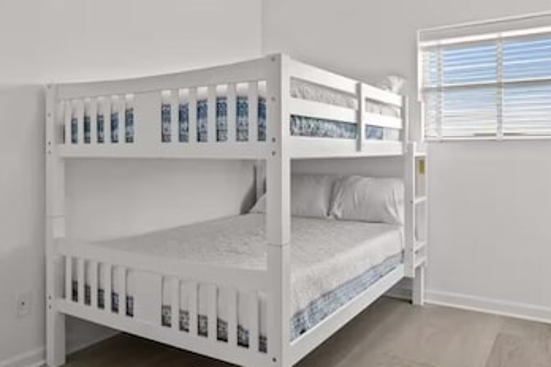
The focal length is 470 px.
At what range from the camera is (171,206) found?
3050 mm

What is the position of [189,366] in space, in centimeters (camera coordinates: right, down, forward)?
(-41, 87, 234)

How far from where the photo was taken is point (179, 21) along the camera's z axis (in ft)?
10.1

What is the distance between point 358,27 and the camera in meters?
3.42

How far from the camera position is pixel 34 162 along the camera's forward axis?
229 centimetres

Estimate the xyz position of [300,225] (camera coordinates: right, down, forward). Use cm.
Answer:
(16, 26, 301)

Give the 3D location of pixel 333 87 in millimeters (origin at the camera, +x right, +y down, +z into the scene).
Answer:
(255, -425, 2050)

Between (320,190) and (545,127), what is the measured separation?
1.49 metres

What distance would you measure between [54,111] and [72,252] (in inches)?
26.4

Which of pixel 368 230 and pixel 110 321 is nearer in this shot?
pixel 110 321

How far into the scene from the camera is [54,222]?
2285mm

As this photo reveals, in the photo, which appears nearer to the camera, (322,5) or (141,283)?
(141,283)

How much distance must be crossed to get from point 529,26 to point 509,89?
403 millimetres

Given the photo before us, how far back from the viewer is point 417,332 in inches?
108

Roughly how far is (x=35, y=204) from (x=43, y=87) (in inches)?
22.5

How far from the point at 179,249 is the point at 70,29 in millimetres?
1263

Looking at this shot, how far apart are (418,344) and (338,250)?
757mm

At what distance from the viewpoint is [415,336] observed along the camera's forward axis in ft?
8.84

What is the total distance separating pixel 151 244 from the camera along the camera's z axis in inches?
96.0

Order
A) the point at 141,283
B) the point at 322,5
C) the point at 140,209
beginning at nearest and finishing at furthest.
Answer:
the point at 141,283 → the point at 140,209 → the point at 322,5

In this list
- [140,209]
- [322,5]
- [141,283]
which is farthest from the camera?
[322,5]

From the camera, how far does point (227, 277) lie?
176 cm

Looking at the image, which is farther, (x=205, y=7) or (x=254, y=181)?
(x=254, y=181)
